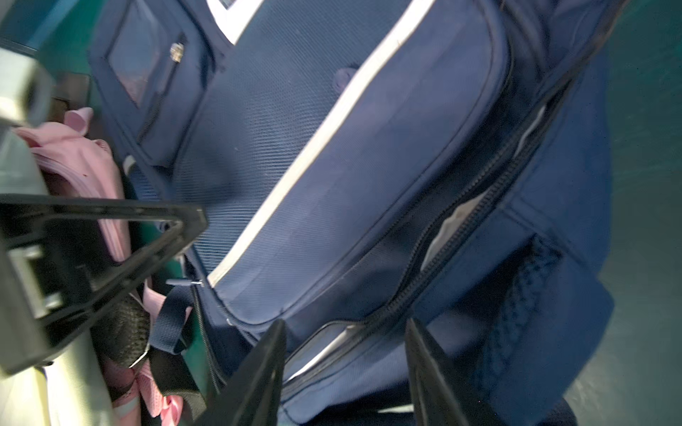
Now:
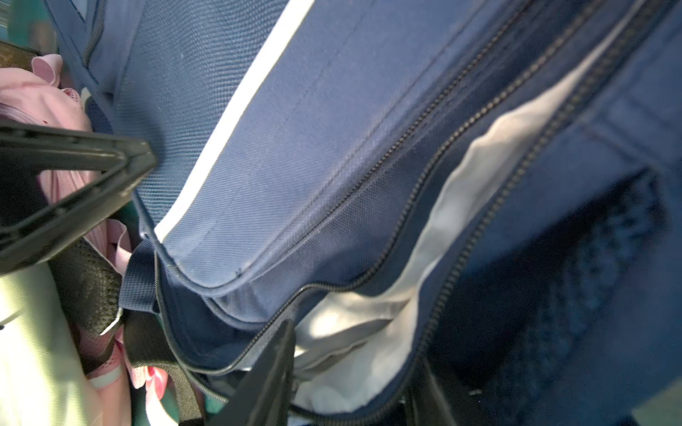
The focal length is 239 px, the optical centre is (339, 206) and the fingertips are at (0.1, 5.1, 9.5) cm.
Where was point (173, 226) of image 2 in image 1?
[224, 274]
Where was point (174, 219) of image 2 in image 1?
[225, 268]
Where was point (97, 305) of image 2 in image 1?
[128, 341]
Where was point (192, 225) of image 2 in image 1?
[240, 274]
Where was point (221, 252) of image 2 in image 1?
[264, 295]
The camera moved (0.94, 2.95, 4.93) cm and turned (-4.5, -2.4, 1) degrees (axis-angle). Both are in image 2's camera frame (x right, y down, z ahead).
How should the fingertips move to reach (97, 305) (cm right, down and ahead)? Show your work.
Same point in image 1: (128, 341)
Lens distortion: small
Corrected for the turn = (128, 341) rotated by (4.5, 2.4, -1) degrees = (155, 316)
Shift in x = 155 - 97 = 58 px
Pixels from centre = 155 - 339 = -184 px
Depth = (focal length · move right - pixels from centre · move ahead) / shift = (239 · 0.94 - (-184) · 4.93) / 58 = (224.66 - (-907.12)) / 58 = 1131.78 / 58 = 19.5 cm
Right of the camera ≈ -19.8 cm
Down from the camera ≈ 7.6 cm
From the fingertips = (right, down, depth) - fingertips = (-19.8, 7.6, 19.5) - (0.1, 5.1, 9.5) = (-19.9, 2.5, 10.0) cm
Would the fingertips close on that exact spot? no
